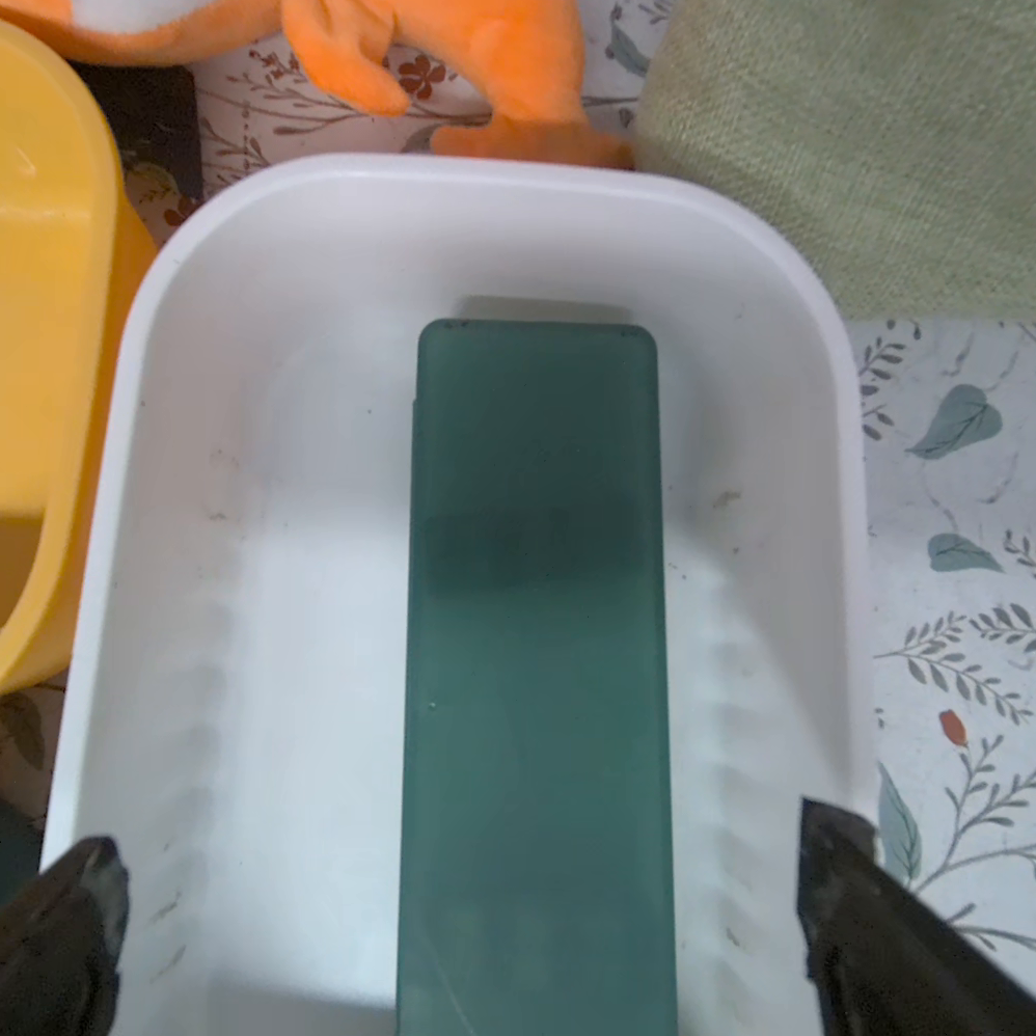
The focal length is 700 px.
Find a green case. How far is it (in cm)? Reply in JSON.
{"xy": [537, 983], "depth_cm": 16.0}
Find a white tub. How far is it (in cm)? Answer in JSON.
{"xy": [233, 719], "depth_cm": 20.1}
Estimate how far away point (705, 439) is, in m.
0.208
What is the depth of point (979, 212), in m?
0.174
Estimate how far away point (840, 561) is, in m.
0.147
